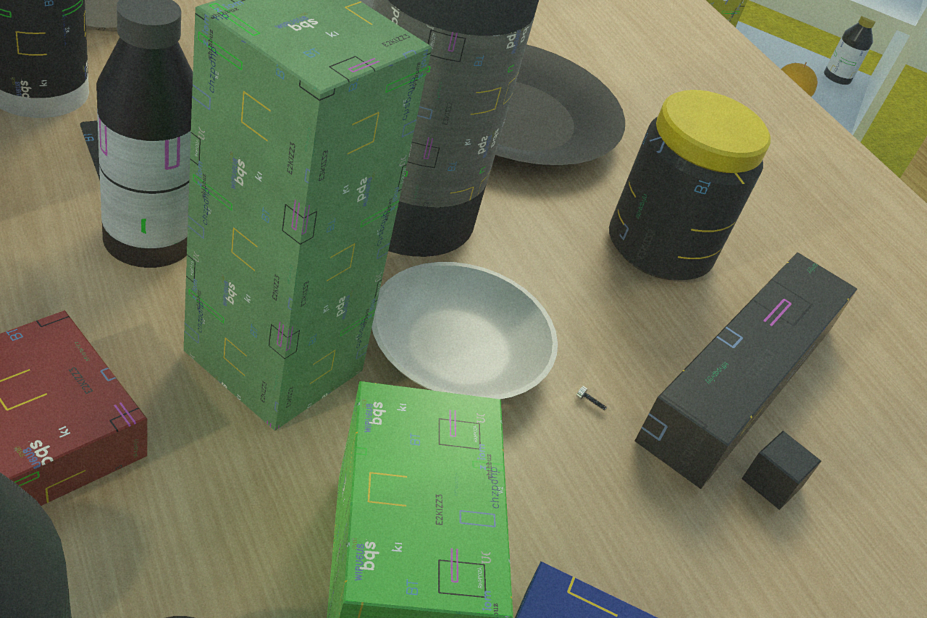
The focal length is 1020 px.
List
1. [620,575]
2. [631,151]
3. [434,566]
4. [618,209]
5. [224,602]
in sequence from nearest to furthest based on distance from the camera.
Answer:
[434,566], [224,602], [620,575], [618,209], [631,151]

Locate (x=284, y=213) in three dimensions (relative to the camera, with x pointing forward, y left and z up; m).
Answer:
(0.426, 0.074, 0.040)

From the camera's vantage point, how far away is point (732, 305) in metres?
0.664

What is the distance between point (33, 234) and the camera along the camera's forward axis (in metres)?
0.577

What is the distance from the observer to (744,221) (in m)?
0.735

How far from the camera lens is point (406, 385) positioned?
55.5cm

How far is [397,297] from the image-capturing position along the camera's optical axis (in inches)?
23.02

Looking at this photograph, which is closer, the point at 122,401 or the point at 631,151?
the point at 122,401

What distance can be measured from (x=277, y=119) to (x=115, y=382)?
0.160 m

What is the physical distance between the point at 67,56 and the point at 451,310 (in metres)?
0.288

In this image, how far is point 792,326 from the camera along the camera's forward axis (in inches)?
23.60

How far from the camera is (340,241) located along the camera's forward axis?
1.487ft

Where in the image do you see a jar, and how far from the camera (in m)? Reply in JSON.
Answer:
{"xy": [689, 184], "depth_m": 0.611}

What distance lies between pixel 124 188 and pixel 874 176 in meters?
0.582

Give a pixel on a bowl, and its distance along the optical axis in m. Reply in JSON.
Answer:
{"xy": [464, 331], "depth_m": 0.589}

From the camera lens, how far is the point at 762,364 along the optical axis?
0.570 meters

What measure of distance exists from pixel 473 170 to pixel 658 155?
0.374ft

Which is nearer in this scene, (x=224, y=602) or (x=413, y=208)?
(x=224, y=602)

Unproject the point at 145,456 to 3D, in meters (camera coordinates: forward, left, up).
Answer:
(0.487, 0.152, -0.071)
